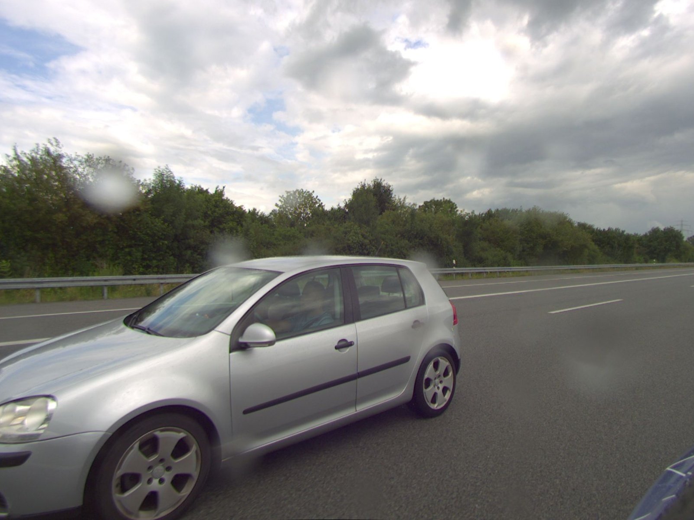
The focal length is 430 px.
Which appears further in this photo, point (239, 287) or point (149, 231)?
point (149, 231)

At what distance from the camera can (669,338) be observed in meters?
8.05

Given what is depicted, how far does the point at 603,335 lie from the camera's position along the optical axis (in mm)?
8279

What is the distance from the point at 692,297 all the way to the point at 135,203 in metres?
25.3

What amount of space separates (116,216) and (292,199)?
29755 millimetres

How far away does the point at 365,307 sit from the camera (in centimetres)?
516

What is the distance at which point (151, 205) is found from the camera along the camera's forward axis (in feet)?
84.1

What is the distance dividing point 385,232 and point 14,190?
28643 mm

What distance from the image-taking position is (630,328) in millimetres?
9076

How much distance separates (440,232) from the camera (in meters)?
42.5

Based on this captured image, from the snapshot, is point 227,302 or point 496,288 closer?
point 227,302

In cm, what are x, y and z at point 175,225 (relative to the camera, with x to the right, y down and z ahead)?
(-1045, -205, 2592)

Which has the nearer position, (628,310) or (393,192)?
(628,310)

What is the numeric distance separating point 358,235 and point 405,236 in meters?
7.34

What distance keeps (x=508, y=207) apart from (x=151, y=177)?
53.7 metres

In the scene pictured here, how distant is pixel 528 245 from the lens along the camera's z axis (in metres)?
58.2

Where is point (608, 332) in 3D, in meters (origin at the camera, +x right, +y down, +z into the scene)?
(5.09, 1.36, 8.56)

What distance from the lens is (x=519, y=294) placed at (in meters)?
16.9

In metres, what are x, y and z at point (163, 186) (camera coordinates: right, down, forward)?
(-11.12, -4.27, 25.76)

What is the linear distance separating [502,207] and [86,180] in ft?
191

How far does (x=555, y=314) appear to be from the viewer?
446 inches

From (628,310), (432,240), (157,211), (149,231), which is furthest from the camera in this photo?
(432,240)

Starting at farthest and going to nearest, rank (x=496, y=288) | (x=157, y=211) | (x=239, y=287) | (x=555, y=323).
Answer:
(x=157, y=211), (x=496, y=288), (x=555, y=323), (x=239, y=287)
